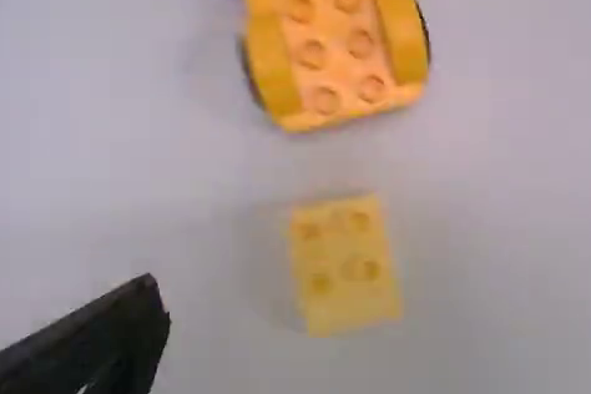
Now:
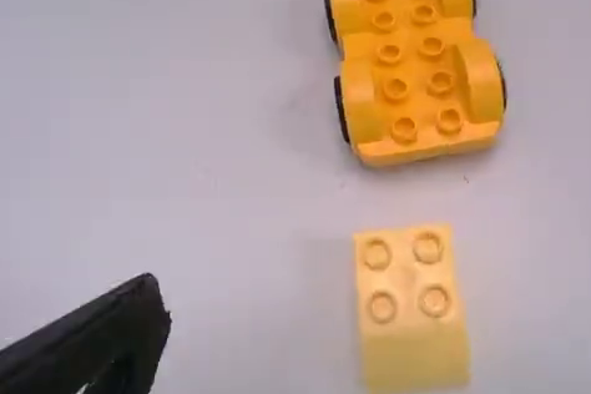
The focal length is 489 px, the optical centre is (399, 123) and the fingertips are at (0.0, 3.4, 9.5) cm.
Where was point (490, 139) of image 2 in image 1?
[414, 100]
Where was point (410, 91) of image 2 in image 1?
[328, 53]
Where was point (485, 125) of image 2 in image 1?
[409, 87]
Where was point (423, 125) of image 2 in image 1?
[345, 93]
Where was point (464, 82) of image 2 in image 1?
[386, 42]
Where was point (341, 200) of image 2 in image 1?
[263, 164]
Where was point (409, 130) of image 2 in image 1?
[331, 100]
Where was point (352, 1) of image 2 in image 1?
out of view
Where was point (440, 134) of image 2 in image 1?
[364, 101]
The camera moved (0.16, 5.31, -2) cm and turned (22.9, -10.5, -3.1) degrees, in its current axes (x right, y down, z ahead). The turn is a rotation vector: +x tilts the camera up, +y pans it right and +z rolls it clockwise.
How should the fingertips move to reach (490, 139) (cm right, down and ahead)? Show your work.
Match in image 1: (414, 100)
Lens distortion: small
Without the rotation = (414, 100) rotated by (-22.9, 10.5, 3.1) degrees = (506, 309)
Parallax in y = 309 - 139 = 170 px
Pixels from centre = 309 - 123 = 186 px
Depth = (focal length * move down - pixels from centre * move ahead) / parallax = (489 * 5.31 - 186 * (-2)) / 170 = (2596.59 - (-372)) / 170 = 2968.59 / 170 = 17.5 cm
Right of the camera = (x - centre x) * depth / focal length = (490 - 399) * 17.5 / 489 = 3.3 cm
Down from the camera = (y - centre y) * depth / focal length = (139 - 123) * 17.5 / 489 = 0.6 cm
Offset = (right, down, depth) - fingertips = (3.3, 0.6, 17.5) - (0.0, 3.4, 9.5) = (3.3, -2.8, 8.0) cm
Would the fingertips close on that exact spot? no
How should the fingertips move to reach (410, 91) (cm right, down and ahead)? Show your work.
Match in image 1: (328, 53)
Lens distortion: small
Without the rotation = (328, 53) rotated by (-22.9, 10.5, 3.1) degrees = (417, 251)
Parallax in y = 251 - 91 = 160 px
Pixels from centre = 251 - 123 = 128 px
Depth = (focal length * move down - pixels from centre * move ahead) / parallax = (489 * 5.31 - 128 * (-2)) / 160 = (2596.59 - (-256)) / 160 = 2852.59 / 160 = 17.8 cm
Right of the camera = (x - centre x) * depth / focal length = (410 - 399) * 17.8 / 489 = 0.4 cm
Down from the camera = (y - centre y) * depth / focal length = (91 - 123) * 17.8 / 489 = -1.2 cm
Offset = (right, down, depth) - fingertips = (0.4, -1.2, 17.8) - (0.0, 3.4, 9.5) = (0.4, -4.6, 8.3) cm
Would the fingertips close on that exact spot? no
